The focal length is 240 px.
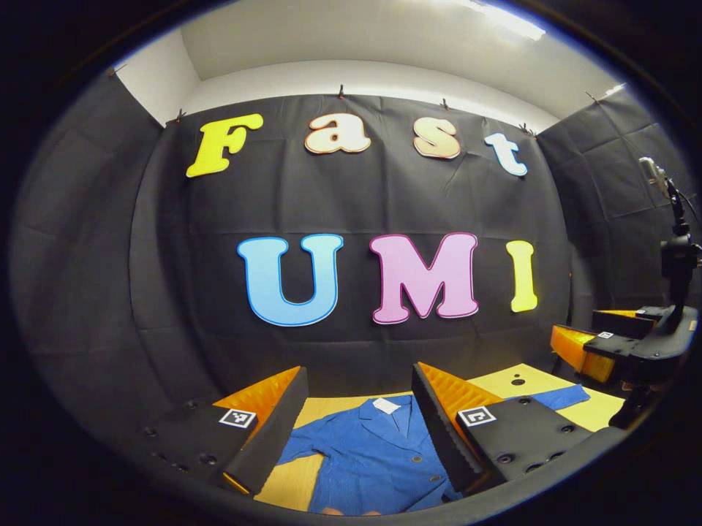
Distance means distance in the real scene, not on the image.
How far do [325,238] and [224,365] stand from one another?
63.3 cm

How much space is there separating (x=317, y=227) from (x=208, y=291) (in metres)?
0.452

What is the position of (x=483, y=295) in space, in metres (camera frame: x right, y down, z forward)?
(0.477, 0.131, 0.737)

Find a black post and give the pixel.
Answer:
(676,248)

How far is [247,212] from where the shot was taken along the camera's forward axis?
2.357 ft

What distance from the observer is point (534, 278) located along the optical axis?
0.754 m

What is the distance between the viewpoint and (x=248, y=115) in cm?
74.4

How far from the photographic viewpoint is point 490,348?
73.2 centimetres

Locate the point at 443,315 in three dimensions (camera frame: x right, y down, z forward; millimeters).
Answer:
(310, 198, 723)

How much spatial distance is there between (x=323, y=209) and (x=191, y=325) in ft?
2.198

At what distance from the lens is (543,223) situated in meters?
0.770

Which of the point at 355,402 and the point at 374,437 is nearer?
the point at 374,437

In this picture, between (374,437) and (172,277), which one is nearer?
(374,437)

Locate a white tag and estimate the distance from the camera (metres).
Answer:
[387,405], 0.629 metres

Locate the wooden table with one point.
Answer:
(534,383)

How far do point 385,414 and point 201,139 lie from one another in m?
1.383

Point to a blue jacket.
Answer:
[372,456]

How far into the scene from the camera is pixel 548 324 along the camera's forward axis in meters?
0.747

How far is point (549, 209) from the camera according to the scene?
77.6 centimetres

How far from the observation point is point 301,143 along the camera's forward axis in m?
0.744
